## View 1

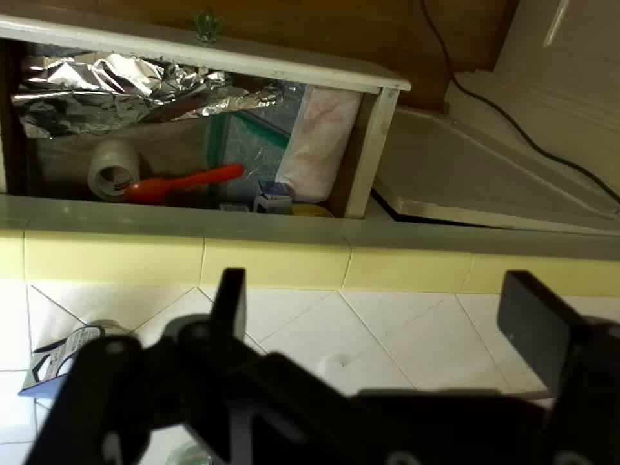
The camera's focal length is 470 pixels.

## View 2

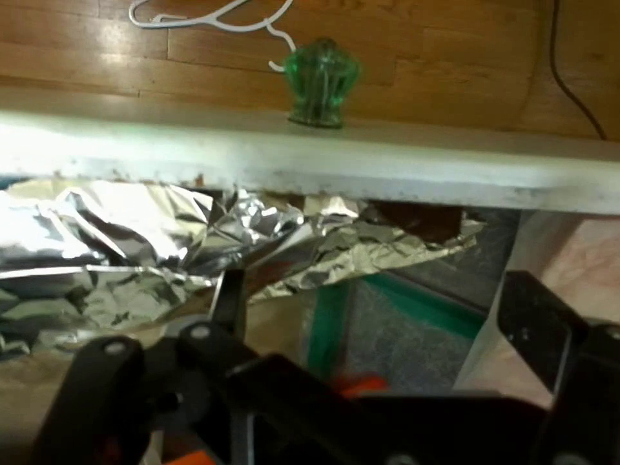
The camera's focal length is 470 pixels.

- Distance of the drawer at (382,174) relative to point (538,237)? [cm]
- roughly 13.5 cm
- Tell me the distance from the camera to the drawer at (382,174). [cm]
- I'd estimate 15.8 cm.
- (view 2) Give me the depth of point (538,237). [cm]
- 25.2 cm.
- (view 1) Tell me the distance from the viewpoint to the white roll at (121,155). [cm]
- Estimated at 54.0 cm.
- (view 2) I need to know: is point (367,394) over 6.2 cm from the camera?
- yes
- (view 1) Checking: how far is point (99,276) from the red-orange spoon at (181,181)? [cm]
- ~19.7 cm
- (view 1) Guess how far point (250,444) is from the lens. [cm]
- I'd estimate 9.9 cm.
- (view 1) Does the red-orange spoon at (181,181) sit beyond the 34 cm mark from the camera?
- yes
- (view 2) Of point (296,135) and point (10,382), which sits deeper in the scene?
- Point (10,382) is the farther one.
